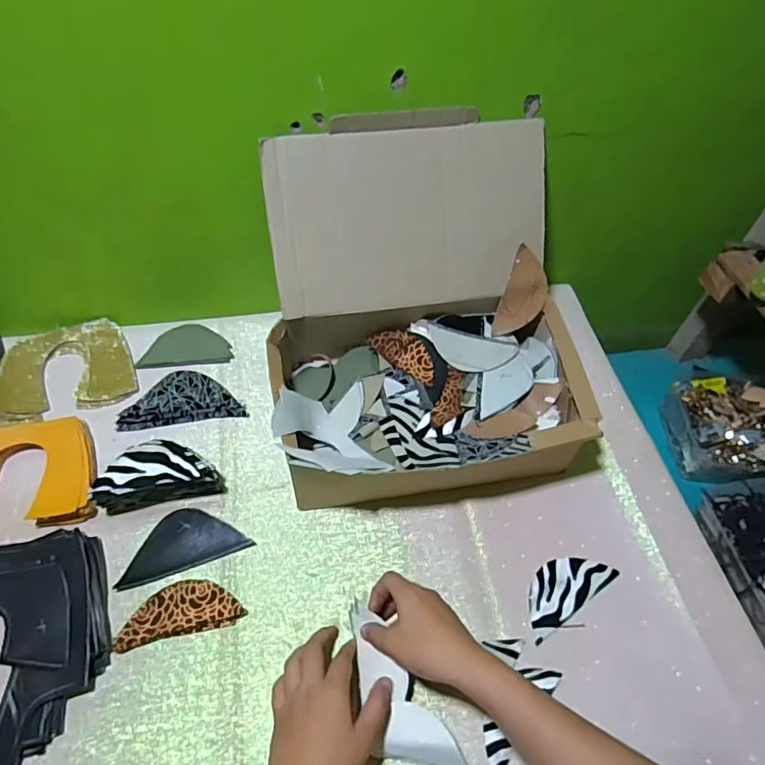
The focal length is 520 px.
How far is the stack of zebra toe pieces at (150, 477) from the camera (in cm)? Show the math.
Edges: (90, 497), (218, 471)
Physical size ~ 14.0 cm
Apparent size = sqrt((218 - 90)**2 + (497 - 471)**2) = 131 px
Distance from the camera = focal length * physical size / apparent size = 520 * 14.0 / 131 = 55.6 cm
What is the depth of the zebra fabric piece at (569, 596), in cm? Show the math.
Edges: (607, 564), (535, 644)
Physical size ~ 11.0 cm
Apparent size = sqrt((607 - 535)**2 + (644 - 564)**2) = 108 px
Distance from the camera = focal length * physical size / apparent size = 520 * 11.0 / 108 = 53.0 cm
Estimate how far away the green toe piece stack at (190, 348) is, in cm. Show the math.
Edges: (136, 362), (233, 355)
Physical size ~ 13.2 cm
Apparent size = sqrt((233 - 136)**2 + (362 - 355)**2) = 97 px
Distance from the camera = focal length * physical size / apparent size = 520 * 13.2 / 97 = 70.8 cm
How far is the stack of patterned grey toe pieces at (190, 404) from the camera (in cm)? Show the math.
Edges: (116, 422), (245, 407)
Physical size ~ 16.2 cm
Apparent size = sqrt((245 - 116)**2 + (422 - 407)**2) = 130 px
Distance from the camera = focal length * physical size / apparent size = 520 * 16.2 / 130 = 64.8 cm
